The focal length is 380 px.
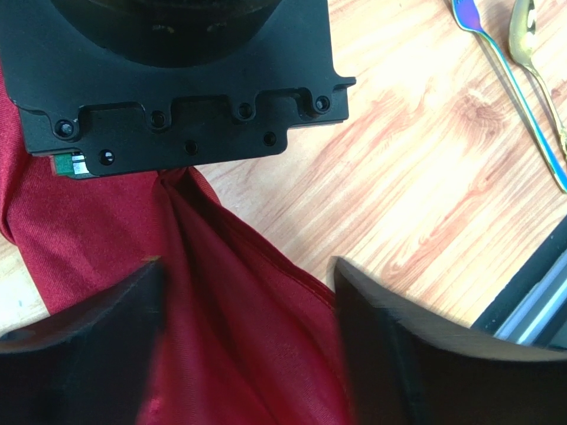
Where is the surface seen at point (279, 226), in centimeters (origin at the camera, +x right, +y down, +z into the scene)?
(-0.3, 0.9, 22.8)

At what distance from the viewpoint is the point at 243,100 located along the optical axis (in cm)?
9.2

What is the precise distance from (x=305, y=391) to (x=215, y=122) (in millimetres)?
180

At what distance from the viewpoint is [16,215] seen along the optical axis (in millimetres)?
169

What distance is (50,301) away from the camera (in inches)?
6.88

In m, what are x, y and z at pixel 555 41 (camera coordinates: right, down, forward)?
(0.224, -0.141, 0.335)

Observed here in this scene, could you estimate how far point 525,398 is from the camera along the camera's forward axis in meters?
0.047

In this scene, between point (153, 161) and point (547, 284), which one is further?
point (547, 284)

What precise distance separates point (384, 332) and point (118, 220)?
152 millimetres

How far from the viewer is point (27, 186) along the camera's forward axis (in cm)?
17.1

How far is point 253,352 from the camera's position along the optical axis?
0.695 feet

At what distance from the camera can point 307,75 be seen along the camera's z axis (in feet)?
0.316

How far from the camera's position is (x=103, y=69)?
8.1 cm

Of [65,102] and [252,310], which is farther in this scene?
[252,310]

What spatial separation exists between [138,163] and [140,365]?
54 mm

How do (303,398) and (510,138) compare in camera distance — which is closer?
(303,398)

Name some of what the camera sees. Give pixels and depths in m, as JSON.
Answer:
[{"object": "gold spoon", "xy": [543, 79], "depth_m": 0.323}, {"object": "hanging cloth", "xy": [223, 292], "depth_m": 0.209}]

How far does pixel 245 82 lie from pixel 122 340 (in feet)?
0.220
